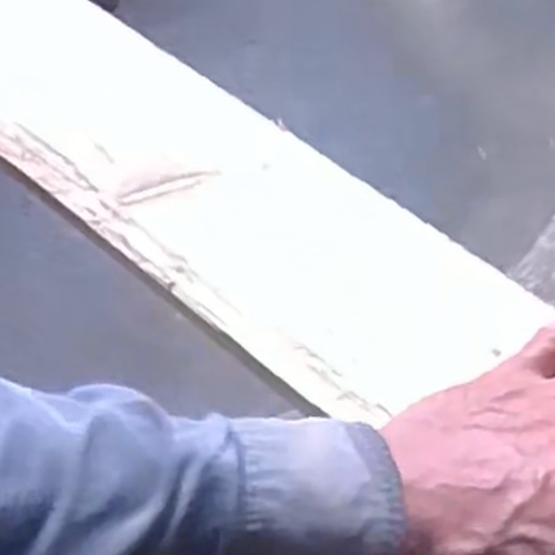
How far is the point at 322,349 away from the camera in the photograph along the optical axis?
47.3 cm

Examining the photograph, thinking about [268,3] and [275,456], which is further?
[268,3]

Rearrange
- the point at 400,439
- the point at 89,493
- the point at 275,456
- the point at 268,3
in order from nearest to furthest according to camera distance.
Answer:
the point at 89,493 → the point at 275,456 → the point at 400,439 → the point at 268,3

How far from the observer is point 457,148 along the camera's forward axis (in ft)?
4.268

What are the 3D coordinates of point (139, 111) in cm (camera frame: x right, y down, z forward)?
(-8.6, -10.3, 63.3)

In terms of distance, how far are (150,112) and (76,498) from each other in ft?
1.114

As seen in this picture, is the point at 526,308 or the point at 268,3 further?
the point at 268,3

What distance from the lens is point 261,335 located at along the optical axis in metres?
0.482

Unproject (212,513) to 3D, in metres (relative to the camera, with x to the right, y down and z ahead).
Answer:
(-0.023, 0.082, 0.353)

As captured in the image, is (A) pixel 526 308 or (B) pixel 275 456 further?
(A) pixel 526 308

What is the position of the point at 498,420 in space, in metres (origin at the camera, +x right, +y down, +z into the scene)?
(0.091, 0.059, 0.415)

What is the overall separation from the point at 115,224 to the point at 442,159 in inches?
33.16

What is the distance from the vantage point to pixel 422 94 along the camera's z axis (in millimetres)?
1351

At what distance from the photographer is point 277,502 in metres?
0.365

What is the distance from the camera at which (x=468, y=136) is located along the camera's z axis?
129.2cm

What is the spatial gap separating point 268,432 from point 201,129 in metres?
0.248

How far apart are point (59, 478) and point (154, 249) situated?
0.201 m

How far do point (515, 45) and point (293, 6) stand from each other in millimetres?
346

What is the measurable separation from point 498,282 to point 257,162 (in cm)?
14.7

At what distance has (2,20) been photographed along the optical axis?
0.694 meters

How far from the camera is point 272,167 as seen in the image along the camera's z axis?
546 millimetres

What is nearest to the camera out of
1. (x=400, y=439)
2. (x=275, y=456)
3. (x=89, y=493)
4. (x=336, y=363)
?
(x=89, y=493)

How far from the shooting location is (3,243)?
1.253 metres
